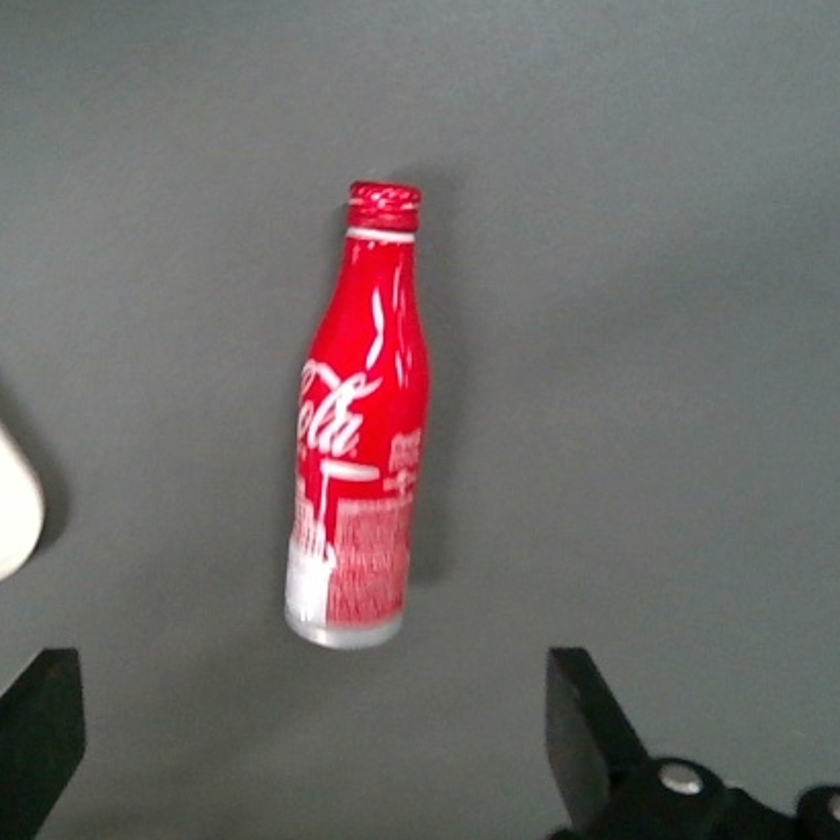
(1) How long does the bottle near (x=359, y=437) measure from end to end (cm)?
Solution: 18.3 centimetres
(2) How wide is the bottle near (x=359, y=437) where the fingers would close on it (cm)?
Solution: 5.0 centimetres
